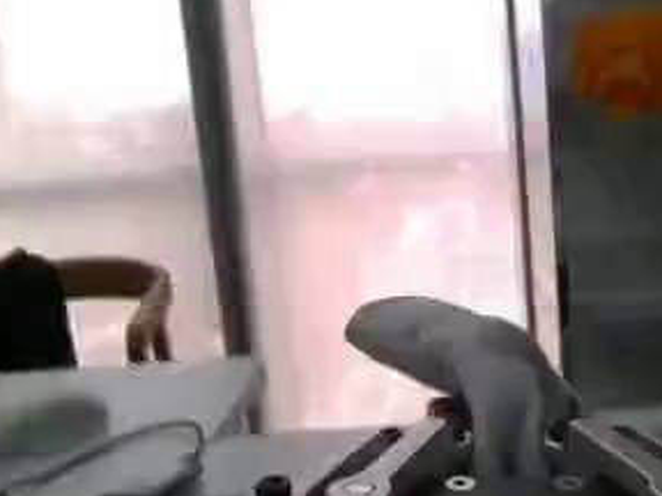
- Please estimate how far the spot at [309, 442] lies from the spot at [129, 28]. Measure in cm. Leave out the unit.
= 140
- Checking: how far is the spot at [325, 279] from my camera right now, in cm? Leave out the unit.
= 178
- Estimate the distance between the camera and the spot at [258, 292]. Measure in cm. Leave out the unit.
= 183
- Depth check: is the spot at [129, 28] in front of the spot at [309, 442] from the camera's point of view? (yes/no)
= no
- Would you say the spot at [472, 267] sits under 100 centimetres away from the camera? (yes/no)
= no
